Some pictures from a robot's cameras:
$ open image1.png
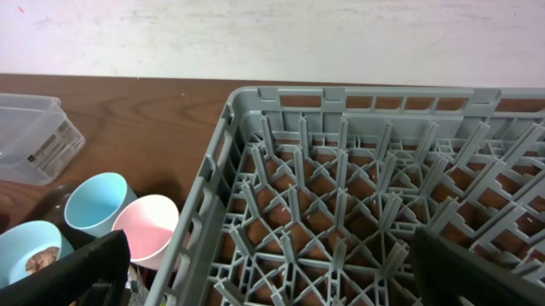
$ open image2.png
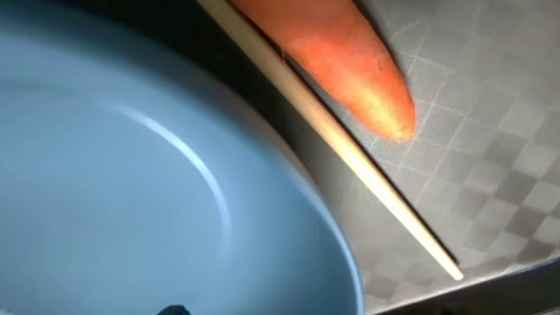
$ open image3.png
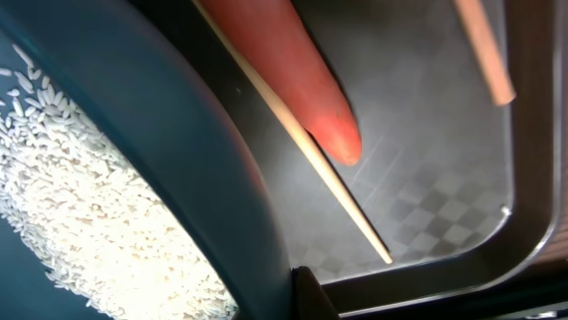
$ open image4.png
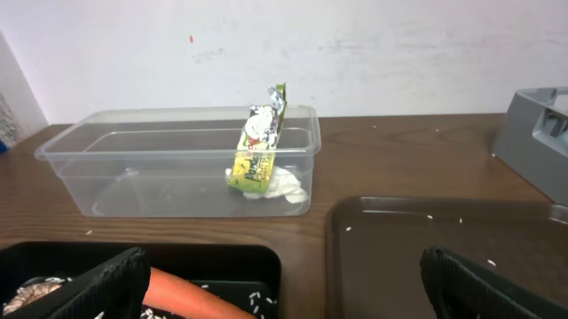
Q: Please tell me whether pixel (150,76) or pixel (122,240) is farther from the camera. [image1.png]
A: pixel (150,76)
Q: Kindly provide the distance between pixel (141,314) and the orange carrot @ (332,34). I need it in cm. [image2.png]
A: 13.3
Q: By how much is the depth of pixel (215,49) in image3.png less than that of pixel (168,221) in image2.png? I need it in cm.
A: 3.3
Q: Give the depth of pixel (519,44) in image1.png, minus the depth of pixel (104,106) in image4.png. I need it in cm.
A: -21.0
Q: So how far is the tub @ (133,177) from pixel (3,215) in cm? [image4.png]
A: 21.1
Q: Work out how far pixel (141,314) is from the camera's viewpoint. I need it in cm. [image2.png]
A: 19.3
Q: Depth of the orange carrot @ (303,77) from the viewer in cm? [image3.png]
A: 12.9
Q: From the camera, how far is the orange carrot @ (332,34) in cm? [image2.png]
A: 13.2
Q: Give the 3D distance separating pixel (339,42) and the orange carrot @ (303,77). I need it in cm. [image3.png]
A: 2.3
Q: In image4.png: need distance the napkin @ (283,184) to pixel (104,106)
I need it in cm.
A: 51.3
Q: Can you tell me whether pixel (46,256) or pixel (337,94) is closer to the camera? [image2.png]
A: pixel (337,94)
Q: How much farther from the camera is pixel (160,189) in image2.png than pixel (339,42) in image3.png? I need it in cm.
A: 3.0
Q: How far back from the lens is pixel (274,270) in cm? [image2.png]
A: 16.2
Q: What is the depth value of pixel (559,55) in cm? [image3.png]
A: 12.4
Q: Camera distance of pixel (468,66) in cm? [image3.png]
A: 13.5
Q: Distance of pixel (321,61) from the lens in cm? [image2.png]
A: 13.6
